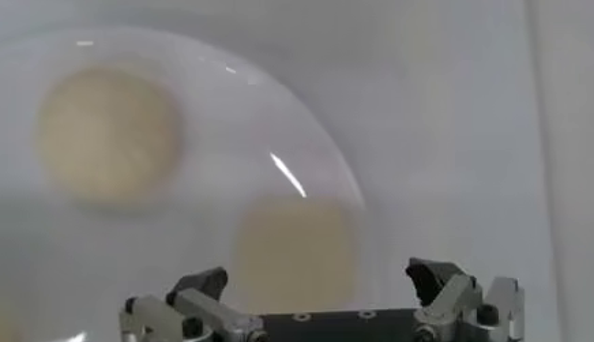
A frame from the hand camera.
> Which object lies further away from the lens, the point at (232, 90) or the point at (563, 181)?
the point at (563, 181)
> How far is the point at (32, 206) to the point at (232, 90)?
14.4 cm
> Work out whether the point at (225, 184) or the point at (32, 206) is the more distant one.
the point at (225, 184)
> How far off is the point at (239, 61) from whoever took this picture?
30.9 cm
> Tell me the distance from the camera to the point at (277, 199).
31.9 cm
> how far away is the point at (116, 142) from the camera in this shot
28.5 cm
